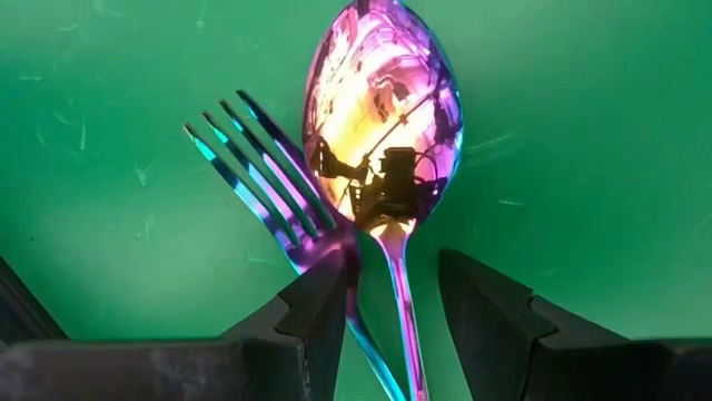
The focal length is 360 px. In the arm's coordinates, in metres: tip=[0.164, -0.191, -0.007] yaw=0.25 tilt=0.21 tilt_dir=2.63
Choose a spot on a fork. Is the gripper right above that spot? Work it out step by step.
Fork: at (267, 178)
Going straight down, the gripper lands at: (392, 268)
Gap right in the picture ≈ -0.040 m
Gap up in the picture ≈ 0.027 m
Picture right, in the arm's axes = (cos(yaw), sin(yaw)) = (cos(0.25), sin(0.25)) = (0.969, 0.247)
Picture up, in the arm's axes = (-sin(yaw), cos(yaw)) = (-0.247, 0.969)
Move = gap right × picture right + gap up × picture up = -0.040 × (0.969, 0.247) + 0.027 × (-0.247, 0.969) = (-0.045, 0.016) m
New position = tip + move = (0.164, -0.191) + (-0.045, 0.016) = (0.119, -0.175) m
Distance to move = √((-0.045)² + 0.016²) = 0.048 m
Lined up (within 0.02 m)? 0.048 ≥ 0.02, so no
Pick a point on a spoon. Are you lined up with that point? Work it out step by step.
Spoon: at (384, 124)
Going straight down, the gripper lands at: (392, 268)
Gap right in the picture ≈ -0.001 m
Gap up in the picture ≈ 0.043 m
Picture right, in the arm's axes = (cos(yaw), sin(yaw)) = (cos(0.25), sin(0.25)) = (0.969, 0.247)
Picture up, in the arm's axes = (-sin(yaw), cos(yaw)) = (-0.247, 0.969)
Move = gap right × picture right + gap up × picture up = -0.001 × (0.969, 0.247) + 0.043 × (-0.247, 0.969) = (-0.012, 0.041) m
New position = tip + move = (0.164, -0.191) + (-0.012, 0.041) = (0.152, -0.150) m
Distance to move = √((-0.012)² + 0.041²) = 0.043 m
Lined up (within 0.02 m)? 0.043 ≥ 0.02, so no
